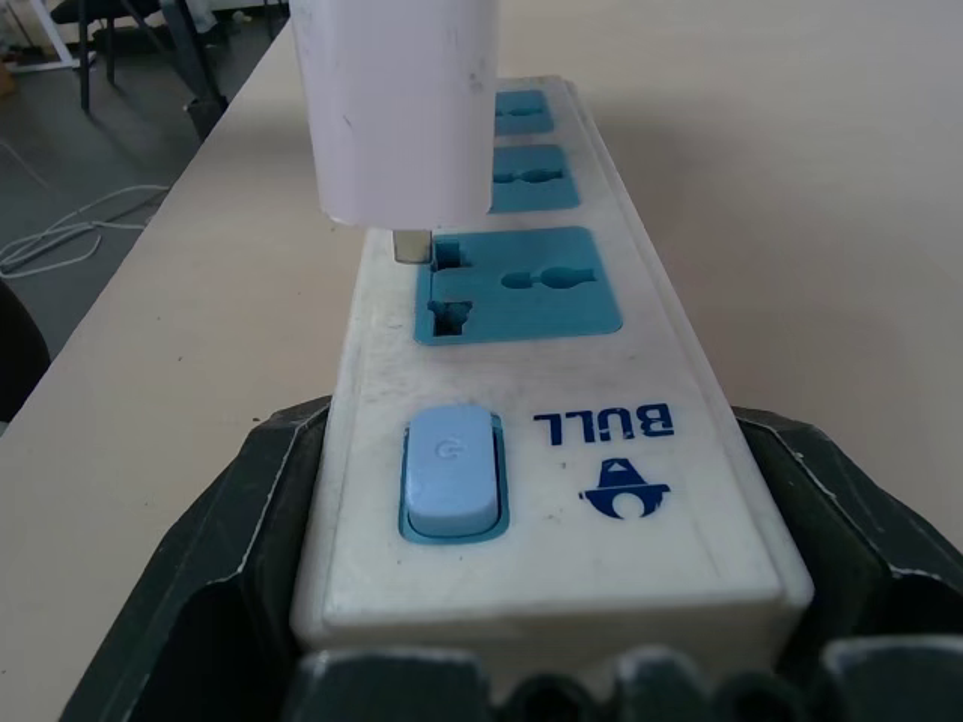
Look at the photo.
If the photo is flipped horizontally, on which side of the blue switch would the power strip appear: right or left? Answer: left
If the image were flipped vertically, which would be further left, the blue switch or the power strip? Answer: the blue switch
